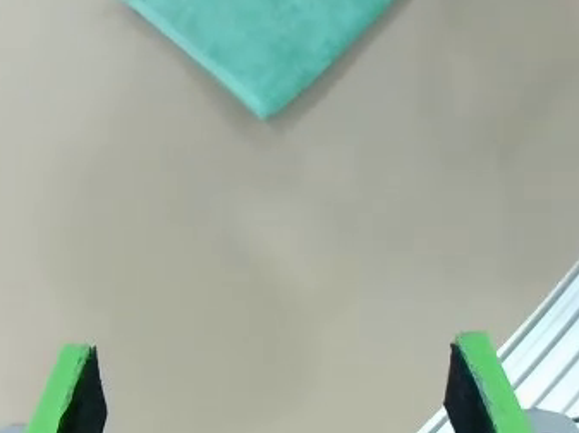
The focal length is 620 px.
The image puts the spot at (292,59) at a depth of 45 cm.
Relative to the camera, the spot at (35,385) sits at a depth of 46 cm.
The depth of the spot at (447,198) is 44 cm.
The distance between the lens and the spot at (545,153) is 44 cm.
The spot at (78,136) lies at roughly 46 cm from the camera.
In camera coordinates, the spot at (176,287) has a depth of 45 cm.
